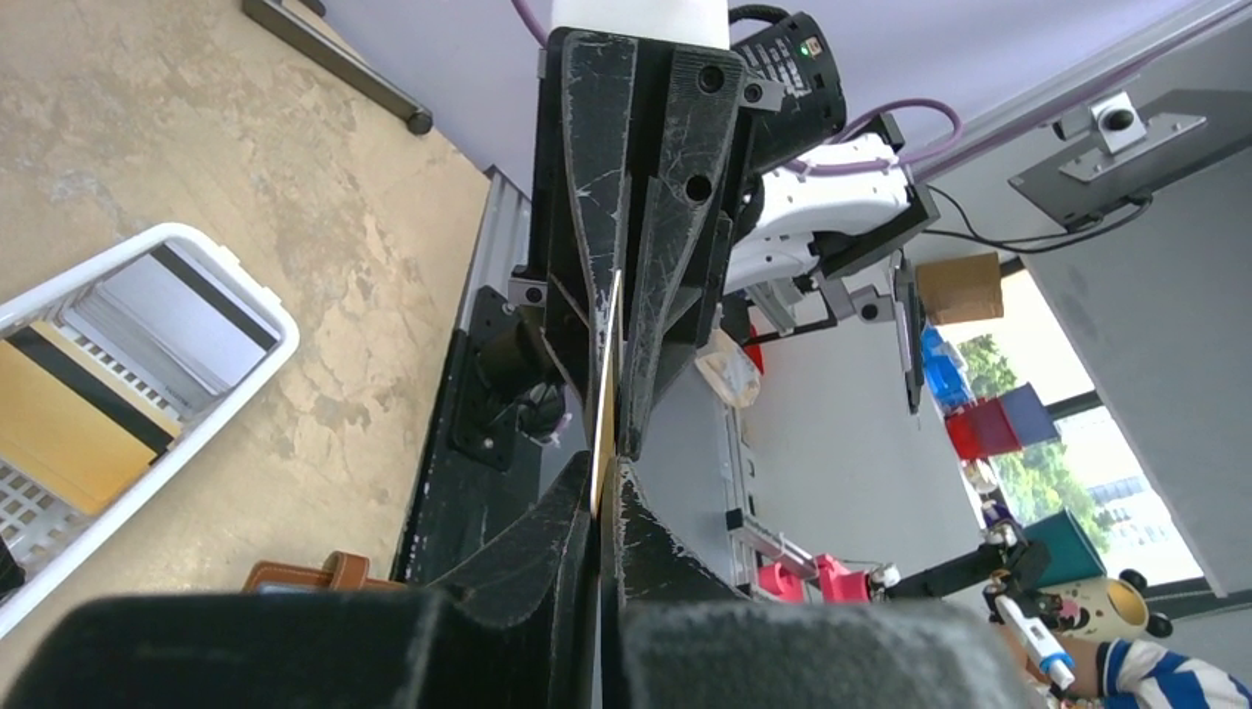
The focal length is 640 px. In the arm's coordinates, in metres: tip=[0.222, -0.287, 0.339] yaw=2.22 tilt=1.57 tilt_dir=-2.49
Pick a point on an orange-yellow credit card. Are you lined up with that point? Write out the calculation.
Orange-yellow credit card: at (603, 401)
Spot straight below the gripper: (77, 698)
Gap right in the picture ≈ -0.002 m
Gap up in the picture ≈ 0.017 m
Picture right, in the arm's axes = (cos(yaw), sin(yaw)) = (cos(2.22), sin(2.22)) = (-0.605, 0.797)
Picture up, in the arm's axes = (-sin(yaw), cos(yaw)) = (-0.797, -0.605)
Move = gap right × picture right + gap up × picture up = -0.002 × (-0.605, 0.797) + 0.017 × (-0.797, -0.605) = (-0.012, -0.012) m
New position = tip + move = (0.222, -0.287) + (-0.012, -0.012) = (0.210, -0.299) m
Distance to move = √((-0.012)² + (-0.012)²) = 0.017 m
Lined up (within 0.02 m)? 0.017 < 0.02, so yes
